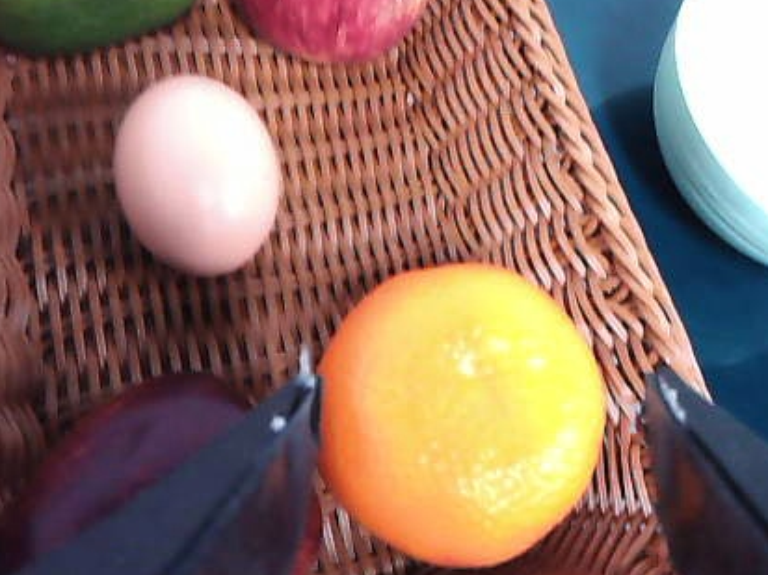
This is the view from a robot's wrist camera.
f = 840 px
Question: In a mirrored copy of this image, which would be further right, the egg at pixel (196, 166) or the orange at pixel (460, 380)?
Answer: The egg.

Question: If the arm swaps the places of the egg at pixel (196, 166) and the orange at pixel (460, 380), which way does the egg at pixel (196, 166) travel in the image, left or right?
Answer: Right.

